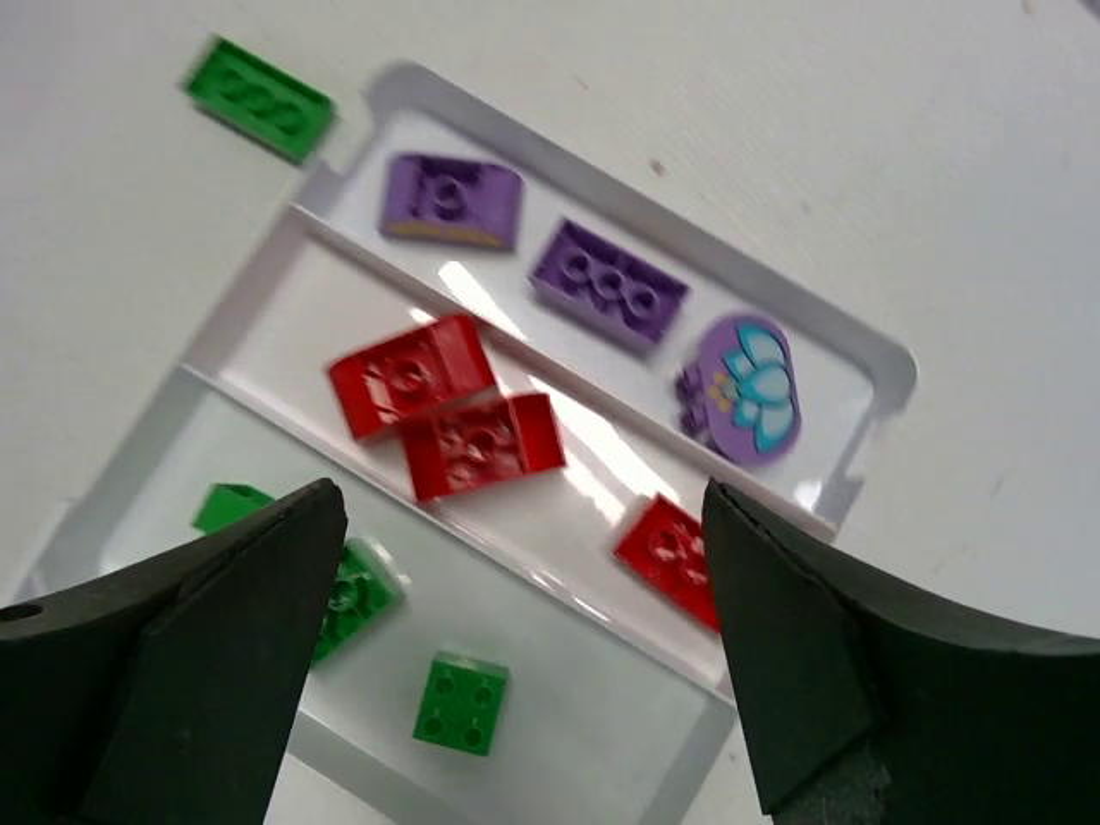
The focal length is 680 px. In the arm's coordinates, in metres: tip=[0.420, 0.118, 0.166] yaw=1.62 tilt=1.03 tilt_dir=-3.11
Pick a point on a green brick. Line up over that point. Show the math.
Green brick: pixel (464, 695)
Going straight down, the gripper lands at: (525, 509)
Gap right in the picture ≈ -0.023 m
Gap up in the picture ≈ -0.074 m
Picture right, in the arm's axes = (cos(yaw), sin(yaw)) = (cos(1.62), sin(1.62)) = (-0.049, 0.999)
Picture up, in the arm's axes = (-sin(yaw), cos(yaw)) = (-0.999, -0.049)
Move = gap right × picture right + gap up × picture up = -0.023 × (-0.049, 0.999) + (-0.074) × (-0.999, -0.049) = (0.075, -0.019) m
New position = tip + move = (0.420, 0.118) + (0.075, -0.019) = (0.495, 0.099) m
Distance to move = √(0.075² + (-0.019)²) = 0.077 m
Lined up already (within 0.02 m)? 0.077 ≥ 0.02, so no
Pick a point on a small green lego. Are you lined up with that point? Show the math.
Small green lego: pixel (231, 502)
Going straight down, the gripper lands at: (525, 509)
Gap right in the picture ≈ -0.115 m
Gap up in the picture ≈ 0.001 m
Picture right, in the arm's axes = (cos(yaw), sin(yaw)) = (cos(1.62), sin(1.62)) = (-0.049, 0.999)
Picture up, in the arm's axes = (-sin(yaw), cos(yaw)) = (-0.999, -0.049)
Move = gap right × picture right + gap up × picture up = -0.115 × (-0.049, 0.999) + 0.001 × (-0.999, -0.049) = (0.005, -0.115) m
New position = tip + move = (0.420, 0.118) + (0.005, -0.115) = (0.425, 0.003) m
Distance to move = √(0.005² + (-0.115)²) = 0.115 m
Lined up (within 0.02 m)? 0.115 ≥ 0.02, so no
